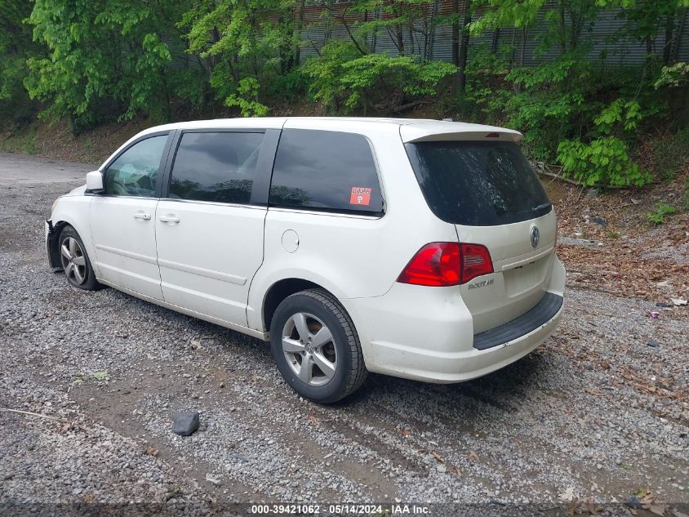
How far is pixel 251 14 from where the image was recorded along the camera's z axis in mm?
14885

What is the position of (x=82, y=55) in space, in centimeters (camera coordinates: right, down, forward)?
(-902, -699, 1854)

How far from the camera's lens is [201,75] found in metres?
20.0

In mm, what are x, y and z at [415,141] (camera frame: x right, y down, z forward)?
(420, -694, 3207)

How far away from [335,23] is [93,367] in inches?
512

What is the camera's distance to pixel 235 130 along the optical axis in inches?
163

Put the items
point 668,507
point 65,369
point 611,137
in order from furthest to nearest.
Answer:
point 611,137, point 65,369, point 668,507

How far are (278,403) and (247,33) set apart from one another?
13.5m

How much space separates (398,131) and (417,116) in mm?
11811

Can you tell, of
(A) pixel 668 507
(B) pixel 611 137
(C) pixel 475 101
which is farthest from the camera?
(C) pixel 475 101

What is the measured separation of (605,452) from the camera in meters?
3.17

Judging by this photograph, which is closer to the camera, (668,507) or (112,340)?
(668,507)

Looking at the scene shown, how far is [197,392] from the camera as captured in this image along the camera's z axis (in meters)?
3.76

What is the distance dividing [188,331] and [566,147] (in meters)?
8.35

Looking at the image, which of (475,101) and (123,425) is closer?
(123,425)

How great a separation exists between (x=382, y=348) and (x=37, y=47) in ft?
93.2

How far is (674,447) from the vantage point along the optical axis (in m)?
3.24

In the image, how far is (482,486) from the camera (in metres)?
2.84

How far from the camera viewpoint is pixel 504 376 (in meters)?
4.04

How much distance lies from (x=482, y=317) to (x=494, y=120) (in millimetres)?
10655

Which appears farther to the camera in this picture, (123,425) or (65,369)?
(65,369)

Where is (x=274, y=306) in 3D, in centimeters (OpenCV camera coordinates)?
(-50, 34, 386)

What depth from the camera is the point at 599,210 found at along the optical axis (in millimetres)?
9754
